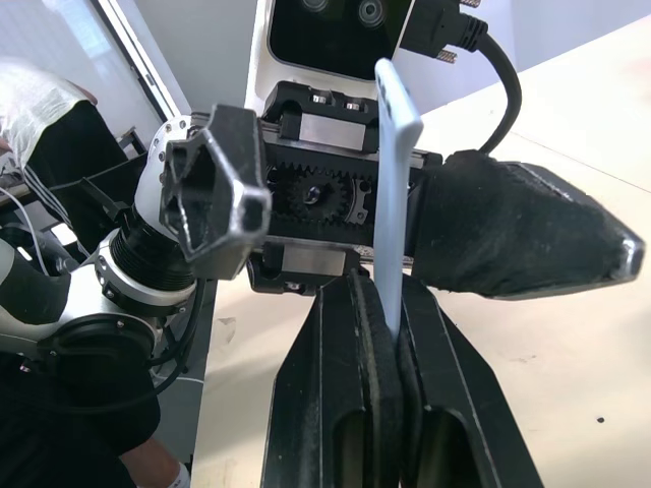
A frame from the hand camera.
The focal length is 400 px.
Prompt: Please report the distance between the lens and the pale grey-blue strap near (397, 153).
A) 0.07 m
B) 0.04 m
Response: A

Prompt: How much more distant than pixel (209, 145) is pixel (355, 167)?
A) 0.05 m
B) 0.03 m
Response: A

Prompt: Determine the additional camera distance of pixel (564, 162) over pixel (359, 291).
A) 0.16 m
B) 0.31 m
Response: B

Prompt: Please report the distance between the lens and pixel (538, 187).
A) 0.04 m
B) 0.08 m
C) 0.02 m
Response: B

Prompt: I want to know how far pixel (400, 85) is from the camera.
A) 0.14 m
B) 0.07 m
Response: B

